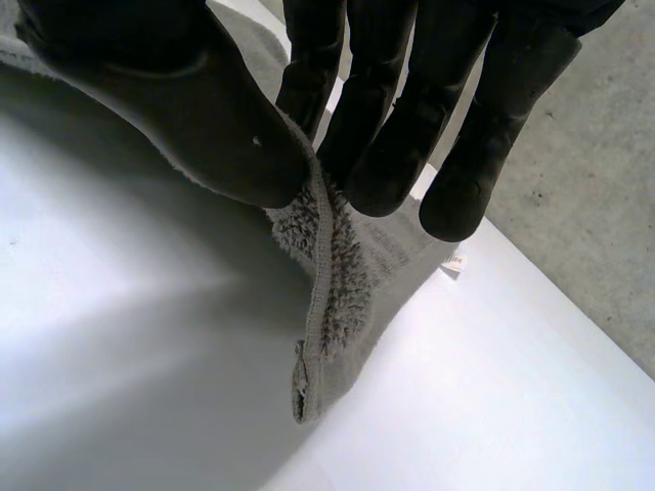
Of the pair the point at 31,254 and the point at 465,441, the one farther out is the point at 465,441.
The photo places the point at 59,201 at a depth of eighteen centimetres.
The distance from the point at 31,254 to the point at 465,441 is twenty-three centimetres.
